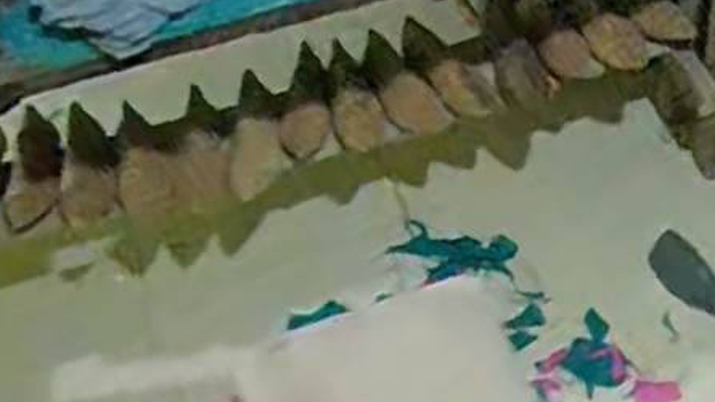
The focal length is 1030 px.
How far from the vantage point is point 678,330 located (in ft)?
4.837

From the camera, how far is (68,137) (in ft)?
5.204

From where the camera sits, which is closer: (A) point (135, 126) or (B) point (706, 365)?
(B) point (706, 365)

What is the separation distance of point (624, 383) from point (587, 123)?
476mm

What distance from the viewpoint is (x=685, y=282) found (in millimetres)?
1637

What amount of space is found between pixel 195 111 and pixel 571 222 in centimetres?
69.0

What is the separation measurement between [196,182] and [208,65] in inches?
7.09

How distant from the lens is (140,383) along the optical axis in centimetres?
164.4

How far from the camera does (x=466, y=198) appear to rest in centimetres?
183.8

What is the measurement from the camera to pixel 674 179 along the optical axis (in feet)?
5.756

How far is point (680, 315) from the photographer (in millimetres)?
1487

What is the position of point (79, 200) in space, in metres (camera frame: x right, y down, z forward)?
(-0.410, -0.003, 1.579)

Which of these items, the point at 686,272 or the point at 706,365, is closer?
the point at 706,365

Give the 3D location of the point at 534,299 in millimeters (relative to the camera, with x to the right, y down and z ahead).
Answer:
(284, 159, 1651)

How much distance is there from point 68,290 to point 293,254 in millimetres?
368

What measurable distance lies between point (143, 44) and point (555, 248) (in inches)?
37.27

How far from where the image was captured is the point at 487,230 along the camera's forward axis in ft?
6.130

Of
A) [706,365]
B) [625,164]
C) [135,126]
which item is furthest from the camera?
[625,164]

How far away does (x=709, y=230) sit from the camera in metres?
1.738

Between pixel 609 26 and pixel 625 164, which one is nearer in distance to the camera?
pixel 609 26

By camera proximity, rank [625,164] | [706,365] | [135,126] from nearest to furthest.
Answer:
[706,365]
[135,126]
[625,164]

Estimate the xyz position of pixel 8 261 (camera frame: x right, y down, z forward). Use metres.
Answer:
(-0.553, 0.094, 1.714)

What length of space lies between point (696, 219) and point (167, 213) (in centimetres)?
88.7
